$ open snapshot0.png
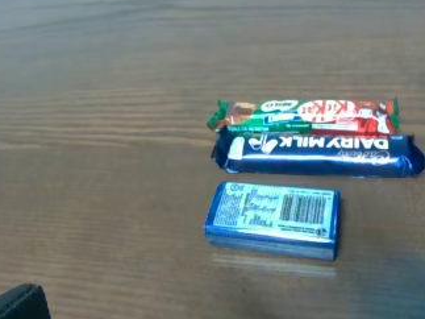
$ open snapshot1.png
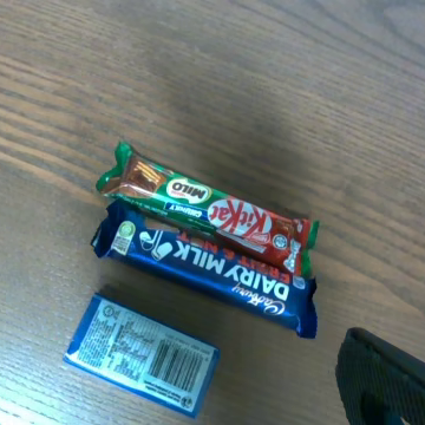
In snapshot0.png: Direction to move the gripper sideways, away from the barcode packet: left.
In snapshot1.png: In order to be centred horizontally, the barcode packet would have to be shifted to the right.
